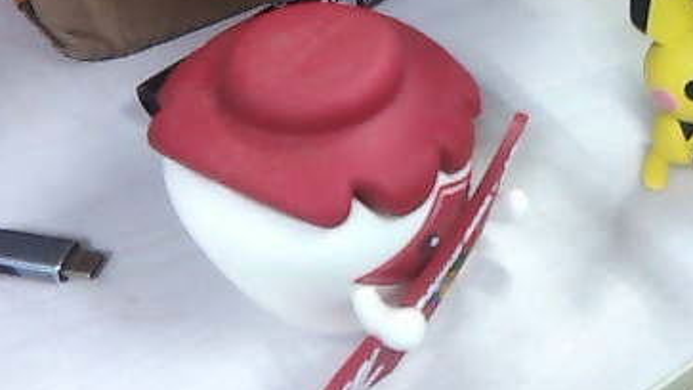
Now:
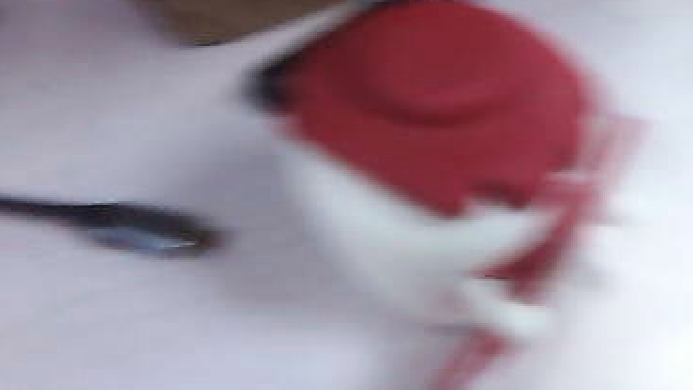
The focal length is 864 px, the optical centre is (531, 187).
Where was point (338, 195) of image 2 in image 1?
[210, 211]
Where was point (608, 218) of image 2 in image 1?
[504, 217]
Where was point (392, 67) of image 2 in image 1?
[257, 78]
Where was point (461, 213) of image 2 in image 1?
[331, 223]
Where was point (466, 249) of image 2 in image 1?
[343, 259]
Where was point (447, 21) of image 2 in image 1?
[317, 29]
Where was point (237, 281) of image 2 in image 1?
[127, 301]
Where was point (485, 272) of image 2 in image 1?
[366, 281]
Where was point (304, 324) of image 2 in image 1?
[196, 341]
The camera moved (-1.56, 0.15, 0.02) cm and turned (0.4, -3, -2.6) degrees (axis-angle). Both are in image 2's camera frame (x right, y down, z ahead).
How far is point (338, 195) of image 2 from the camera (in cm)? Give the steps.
Match in image 1: (210, 211)
Lens distortion: small
Corrected for the turn = (210, 211) rotated by (-0.4, 3, 2.6) degrees = (260, 203)
Disparity in x = 260 − 338 = -78 px
Pixels from centre = 260 − 531 = -271 px
Depth = (focal length × move right − pixels from centre × move ahead) ÷ disparity = (864 × (-1.56) − (-271) × 0.02) ÷ (-78) = (-1347.84 − (-5.42)) ÷ (-78) = -1342.42 ÷ (-78) = 17.2 cm
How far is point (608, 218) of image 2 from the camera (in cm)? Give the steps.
Match in image 1: (504, 217)
Lens distortion: small
Corrected for the turn = (504, 217) rotated by (-0.4, 3, 2.6) degrees = (548, 223)
Disparity in x = 548 − 608 = -60 px
Pixels from centre = 548 − 531 = 17 px
Depth = (focal length × move right − pixels from centre × move ahead) ÷ disparity = (864 × (-1.56) − 17 × 0.02) ÷ (-60) = (-1347.84 − 0.34) ÷ (-60) = -1348.18 ÷ (-60) = 22.5 cm
